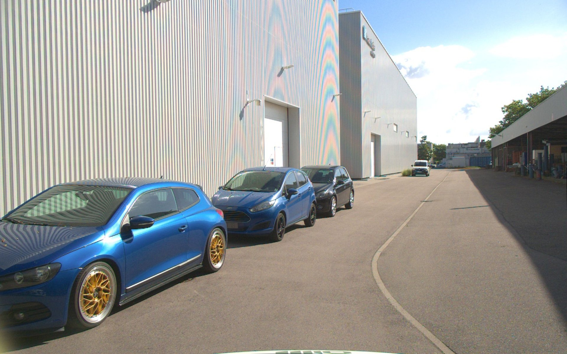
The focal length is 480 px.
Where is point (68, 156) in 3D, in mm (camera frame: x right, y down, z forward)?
(-4866, -370, 10536)

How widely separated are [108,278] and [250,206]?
484 cm

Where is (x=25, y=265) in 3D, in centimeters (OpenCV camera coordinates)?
(-230, 77, 417)

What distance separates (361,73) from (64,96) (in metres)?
35.1

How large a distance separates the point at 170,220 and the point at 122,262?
1044mm

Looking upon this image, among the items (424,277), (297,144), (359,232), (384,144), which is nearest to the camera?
(424,277)

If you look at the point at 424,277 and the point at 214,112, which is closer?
the point at 424,277

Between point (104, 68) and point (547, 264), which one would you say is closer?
point (547, 264)

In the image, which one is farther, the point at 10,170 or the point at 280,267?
the point at 10,170

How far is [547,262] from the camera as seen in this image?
6882mm

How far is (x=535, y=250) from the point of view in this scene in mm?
7730

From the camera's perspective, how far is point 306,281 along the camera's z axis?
21.6ft

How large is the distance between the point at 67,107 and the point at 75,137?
66 cm

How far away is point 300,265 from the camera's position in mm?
7574

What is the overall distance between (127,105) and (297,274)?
7.65 metres

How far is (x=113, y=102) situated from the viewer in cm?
1201

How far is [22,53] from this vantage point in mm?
9490

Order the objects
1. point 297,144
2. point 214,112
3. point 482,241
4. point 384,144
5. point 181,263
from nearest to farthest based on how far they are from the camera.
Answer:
point 181,263 → point 482,241 → point 214,112 → point 297,144 → point 384,144

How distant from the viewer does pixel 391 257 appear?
27.0 feet

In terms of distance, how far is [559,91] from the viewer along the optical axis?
30461 millimetres

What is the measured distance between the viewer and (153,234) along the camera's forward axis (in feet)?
18.0

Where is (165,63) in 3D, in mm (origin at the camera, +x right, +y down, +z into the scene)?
(-3626, -3119, 14120)

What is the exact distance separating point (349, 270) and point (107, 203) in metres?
3.64
